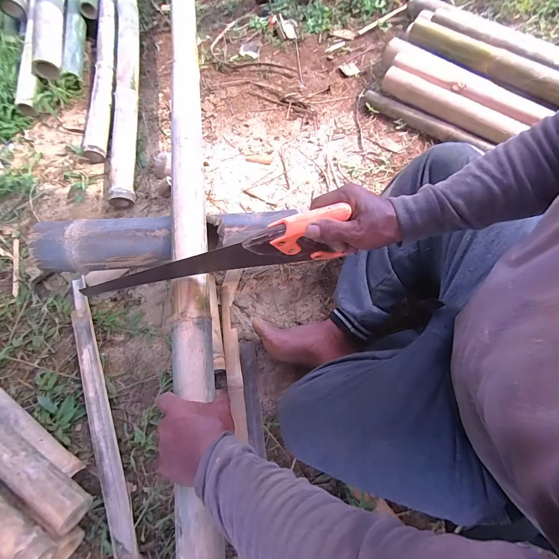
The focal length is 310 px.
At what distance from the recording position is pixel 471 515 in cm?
39.2

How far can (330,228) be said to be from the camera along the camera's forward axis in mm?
355

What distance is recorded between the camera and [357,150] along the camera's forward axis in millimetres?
877

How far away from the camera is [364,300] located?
0.559m

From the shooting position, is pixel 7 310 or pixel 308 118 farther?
pixel 308 118

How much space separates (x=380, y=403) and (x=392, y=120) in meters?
0.801

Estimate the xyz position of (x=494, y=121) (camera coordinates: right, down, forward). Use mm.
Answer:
(547, -402, 797)

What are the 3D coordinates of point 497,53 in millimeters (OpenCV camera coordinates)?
(592, -614, 853)

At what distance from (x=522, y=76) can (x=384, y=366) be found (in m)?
0.866

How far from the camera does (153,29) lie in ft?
3.998

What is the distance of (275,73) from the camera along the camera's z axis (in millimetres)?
1048

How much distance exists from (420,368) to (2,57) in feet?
5.332

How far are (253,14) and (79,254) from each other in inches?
46.65

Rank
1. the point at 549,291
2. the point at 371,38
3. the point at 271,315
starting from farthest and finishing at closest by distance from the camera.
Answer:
the point at 371,38
the point at 271,315
the point at 549,291

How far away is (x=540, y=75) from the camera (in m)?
0.798

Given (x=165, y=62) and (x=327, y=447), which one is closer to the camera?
(x=327, y=447)

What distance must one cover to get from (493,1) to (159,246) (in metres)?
1.407

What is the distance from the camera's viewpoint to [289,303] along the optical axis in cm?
69.6

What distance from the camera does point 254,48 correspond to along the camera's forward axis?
1113mm

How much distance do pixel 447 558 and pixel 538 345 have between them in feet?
0.421

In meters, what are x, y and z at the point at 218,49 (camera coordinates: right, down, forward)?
(-0.221, -0.835, 1.137)

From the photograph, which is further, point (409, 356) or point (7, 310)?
point (7, 310)

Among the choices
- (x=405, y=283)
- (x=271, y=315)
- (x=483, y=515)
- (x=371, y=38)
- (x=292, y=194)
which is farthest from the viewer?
(x=371, y=38)
